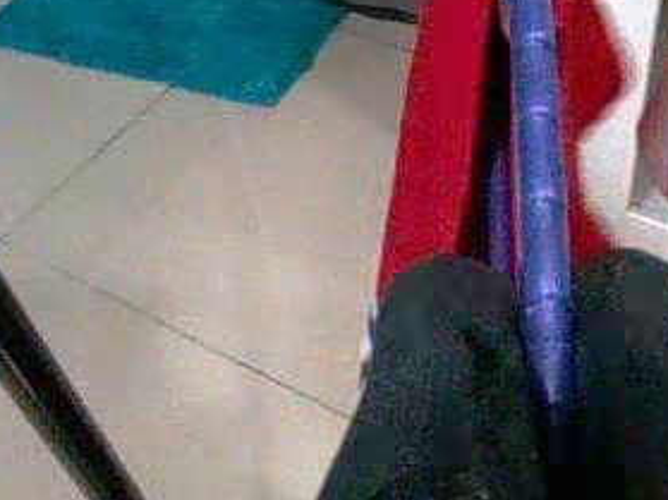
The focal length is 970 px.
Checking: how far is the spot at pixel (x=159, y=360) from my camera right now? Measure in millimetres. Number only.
1053
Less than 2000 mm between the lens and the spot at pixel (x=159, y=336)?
yes
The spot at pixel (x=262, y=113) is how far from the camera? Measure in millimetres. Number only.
1278
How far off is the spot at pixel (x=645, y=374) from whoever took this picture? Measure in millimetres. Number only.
70
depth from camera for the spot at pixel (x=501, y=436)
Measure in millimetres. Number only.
66
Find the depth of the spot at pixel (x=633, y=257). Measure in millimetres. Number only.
84
